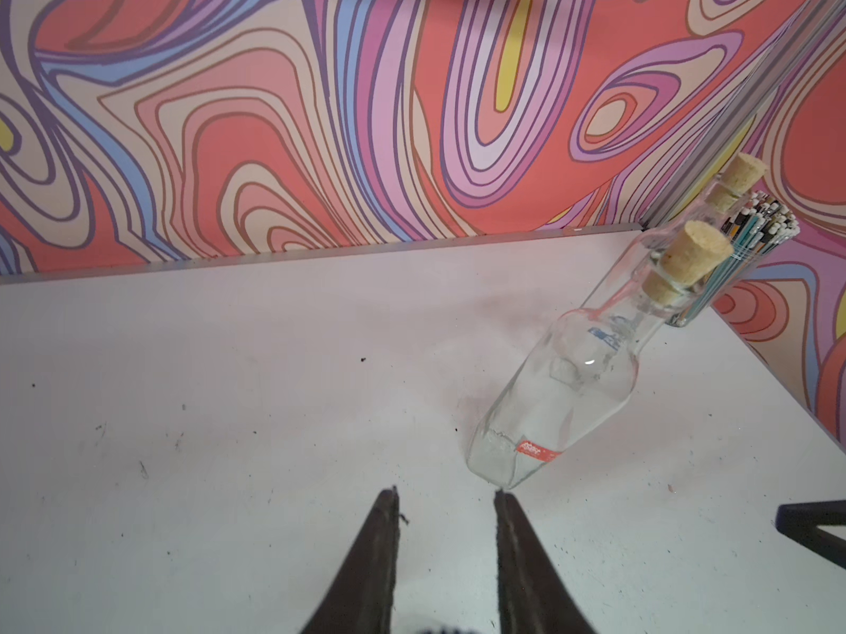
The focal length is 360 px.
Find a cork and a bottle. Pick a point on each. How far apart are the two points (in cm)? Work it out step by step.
Cork: pixel (699, 247), depth ≈ 15.5 cm
Bottle: pixel (569, 388), depth ≈ 22.5 cm
Gap across the image ≈ 7.9 cm
Depth gap = 22.5 - 15.5 = 7.0 cm
Distance = sqrt(gap across the image^2 + depth gap^2) = sqrt(7.9^2 + 7.0^2) = 10.6 cm
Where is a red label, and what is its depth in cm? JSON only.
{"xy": [526, 447], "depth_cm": 27.6}
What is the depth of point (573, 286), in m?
0.561
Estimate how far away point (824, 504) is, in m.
0.187
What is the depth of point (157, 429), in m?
0.307
